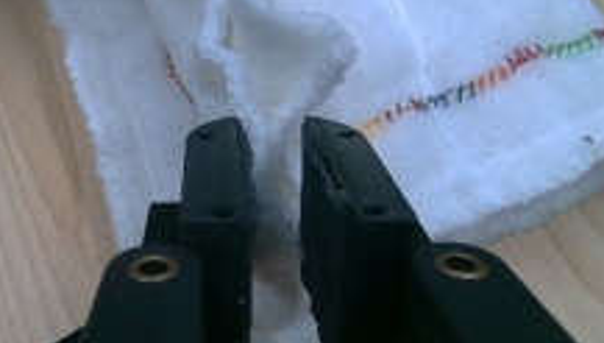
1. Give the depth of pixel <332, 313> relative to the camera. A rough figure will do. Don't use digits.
Eight centimetres.
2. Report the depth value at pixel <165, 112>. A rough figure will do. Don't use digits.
Thirteen centimetres.
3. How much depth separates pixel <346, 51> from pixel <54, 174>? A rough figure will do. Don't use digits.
Four centimetres.
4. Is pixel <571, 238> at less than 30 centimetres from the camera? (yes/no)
Yes.
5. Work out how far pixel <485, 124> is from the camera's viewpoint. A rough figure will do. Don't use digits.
Fourteen centimetres.
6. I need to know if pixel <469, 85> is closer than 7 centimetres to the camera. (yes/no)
No.
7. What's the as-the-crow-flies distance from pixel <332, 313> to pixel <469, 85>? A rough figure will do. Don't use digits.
Eight centimetres.
